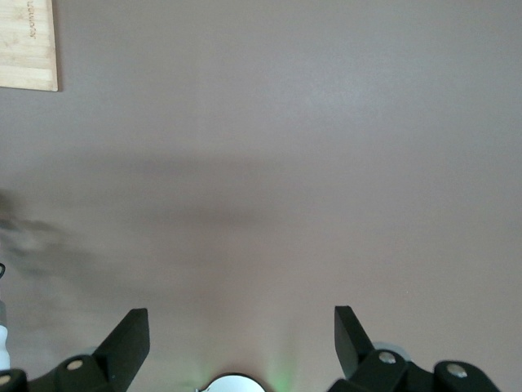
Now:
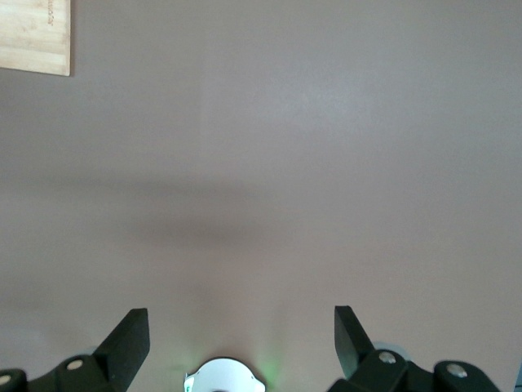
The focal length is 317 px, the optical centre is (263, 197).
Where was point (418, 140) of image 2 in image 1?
[433, 142]
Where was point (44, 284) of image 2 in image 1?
[49, 303]
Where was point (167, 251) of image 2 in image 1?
[170, 267]
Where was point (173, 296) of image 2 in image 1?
[179, 313]
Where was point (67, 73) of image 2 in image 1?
[55, 89]
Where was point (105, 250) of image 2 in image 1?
[107, 268]
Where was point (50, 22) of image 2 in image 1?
[32, 35]
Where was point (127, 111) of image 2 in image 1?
[120, 125]
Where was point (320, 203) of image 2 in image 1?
[328, 214]
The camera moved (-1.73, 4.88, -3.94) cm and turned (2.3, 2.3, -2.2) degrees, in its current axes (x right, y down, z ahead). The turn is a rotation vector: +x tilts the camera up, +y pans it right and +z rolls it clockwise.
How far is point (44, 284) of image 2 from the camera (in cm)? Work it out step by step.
Same point in image 1: (49, 303)
Lens distortion: small
Without the rotation = (49, 303) rotated by (-2.3, -2.3, 2.2) degrees = (22, 312)
Parallax in y = 312 - 284 = 28 px
Pixels from centre = 312 - 197 = 115 px
Depth = (focal length * move down - pixels from centre * move ahead) / parallax = (317 * 4.88 - 115 * (-3.94)) / 28 = (1546.96 - (-453.1)) / 28 = 2000.06 / 28 = 71.4 cm
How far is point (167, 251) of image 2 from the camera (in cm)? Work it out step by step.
Same point in image 1: (170, 267)
Lens distortion: small
Without the rotation = (170, 267) rotated by (-2.3, -2.3, 2.2) degrees = (152, 278)
Parallax in y = 278 - 251 = 27 px
Pixels from centre = 278 - 197 = 81 px
Depth = (focal length * move down - pixels from centre * move ahead) / parallax = (317 * 4.88 - 81 * (-3.94)) / 27 = (1546.96 - (-319.14)) / 27 = 1866.1 / 27 = 69.1 cm
